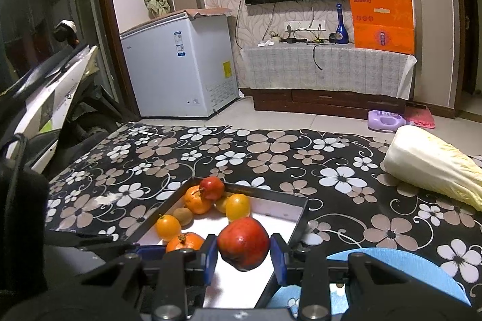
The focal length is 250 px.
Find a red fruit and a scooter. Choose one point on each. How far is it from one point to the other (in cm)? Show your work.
Red fruit: at (244, 241), depth ≈ 13.1 cm
Scooter: at (42, 107), depth ≈ 80.4 cm
Difference in the image plane ≈ 94.5 cm
Depth difference = 80.4 − 13.1 = 67.3 cm
Distance = √(difference in the image plane² + depth difference²) = √(94.5² + 67.3²) = 116.0 cm
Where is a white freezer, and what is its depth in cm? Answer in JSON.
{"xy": [179, 58], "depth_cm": 170.4}
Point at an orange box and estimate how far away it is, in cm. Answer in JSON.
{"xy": [383, 22], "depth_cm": 113.9}
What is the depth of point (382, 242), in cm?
26.2
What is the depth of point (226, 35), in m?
1.925
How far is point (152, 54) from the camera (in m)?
1.776
